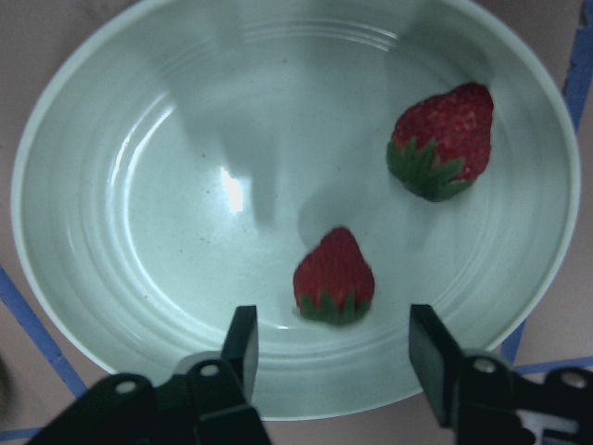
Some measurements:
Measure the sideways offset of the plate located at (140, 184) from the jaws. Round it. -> left by 3 in
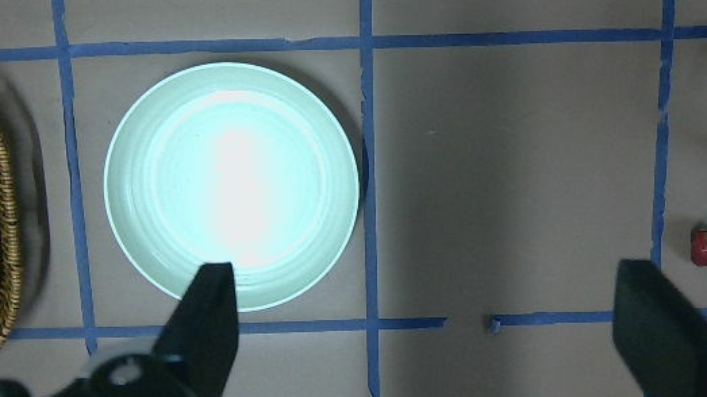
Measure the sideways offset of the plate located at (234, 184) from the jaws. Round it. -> left by 5 in
